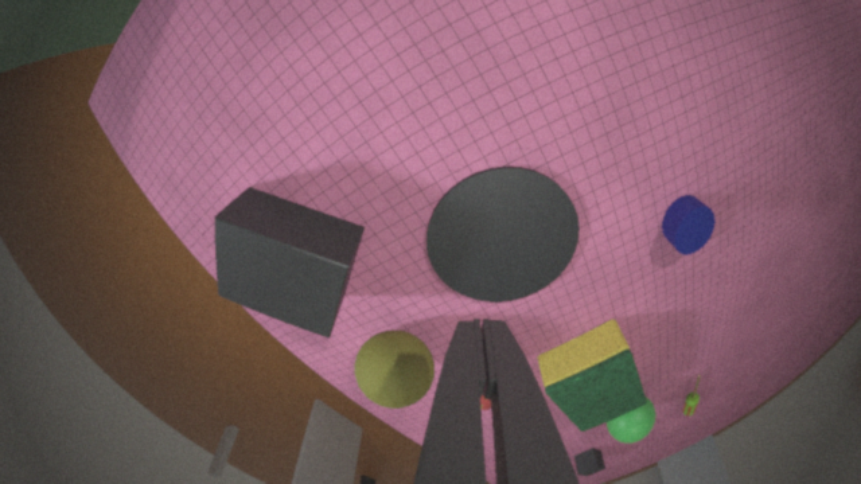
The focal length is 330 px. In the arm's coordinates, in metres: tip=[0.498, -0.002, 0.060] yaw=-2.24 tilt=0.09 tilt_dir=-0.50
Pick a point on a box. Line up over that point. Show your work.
Box: at (284, 260)
Going straight down, the gripper lands at: (466, 218)
Offset right in the picture ≈ -0.093 m
Offset up in the picture ≈ -0.005 m
Picture right, in the arm's axes = (cos(yaw), sin(yaw)) = (cos(-2.24), sin(-2.24)) = (-0.620, -0.784)
Picture up, in the arm's axes = (-sin(yaw), cos(yaw)) = (0.784, -0.620)
Move = offset right × picture right + offset up × picture up = -0.093 × (-0.620, -0.784) + (-0.005) × (0.784, -0.620) = (0.054, 0.076) m
Target = tip + move = (0.498, -0.002) + (0.054, 0.076) = (0.552, 0.074) m
Distance to move = √(0.054² + 0.076²) = 0.093 m
Lined up before the move (within 0.02 m)? 0.093 ≥ 0.02, so no
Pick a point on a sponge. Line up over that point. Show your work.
Sponge: at (592, 377)
Going straight down, the gripper lands at: (466, 218)
Offset right in the picture ≈ 0.100 m
Offset up in the picture ≈ -0.110 m
Picture right, in the arm's axes = (cos(yaw), sin(yaw)) = (cos(-2.24), sin(-2.24)) = (-0.620, -0.784)
Picture up, in the arm's axes = (-sin(yaw), cos(yaw)) = (0.784, -0.620)
Move = offset right × picture right + offset up × picture up = 0.100 × (-0.620, -0.784) + (-0.110) × (0.784, -0.620) = (-0.148, -0.010) m
Target = tip + move = (0.498, -0.002) + (-0.148, -0.010) = (0.350, -0.012) m
Distance to move = √((-0.148)² + (-0.010)²) = 0.148 m
Lined up before the move (within 0.02 m)? 0.148 ≥ 0.02, so no
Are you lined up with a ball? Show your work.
Ball: at (394, 369)
Going straight down, the gripper lands at: (466, 218)
Offset right in the picture ≈ -0.041 m
Offset up in the picture ≈ -0.083 m
Picture right, in the arm's axes = (cos(yaw), sin(yaw)) = (cos(-2.24), sin(-2.24)) = (-0.620, -0.784)
Picture up, in the arm's axes = (-sin(yaw), cos(yaw)) = (0.784, -0.620)
Move = offset right × picture right + offset up × picture up = -0.041 × (-0.620, -0.784) + (-0.083) × (0.784, -0.620) = (-0.040, 0.084) m
Target = tip + move = (0.498, -0.002) + (-0.040, 0.084) = (0.458, 0.082) m
Distance to move = √((-0.040)² + 0.084²) = 0.093 m
Lined up (within 0.02 m)? 0.093 ≥ 0.02, so no
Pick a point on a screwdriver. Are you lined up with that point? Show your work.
Screwdriver: at (692, 401)
Going straight down, the gripper lands at: (466, 218)
Offset right in the picture ≈ 0.319 m
Offset up in the picture ≈ -0.246 m
Picture right, in the arm's axes = (cos(yaw), sin(yaw)) = (cos(-2.24), sin(-2.24)) = (-0.620, -0.784)
Picture up, in the arm's axes = (-sin(yaw), cos(yaw)) = (0.784, -0.620)
Move = offset right × picture right + offset up × picture up = 0.319 × (-0.620, -0.784) + (-0.246) × (0.784, -0.620) = (-0.391, -0.098) m
Target = tip + move = (0.498, -0.002) + (-0.391, -0.098) = (0.107, -0.100) m
Distance to move = √((-0.391)² + (-0.098)²) = 0.403 m
Lined up (within 0.02 m)? 0.403 ≥ 0.02, so no
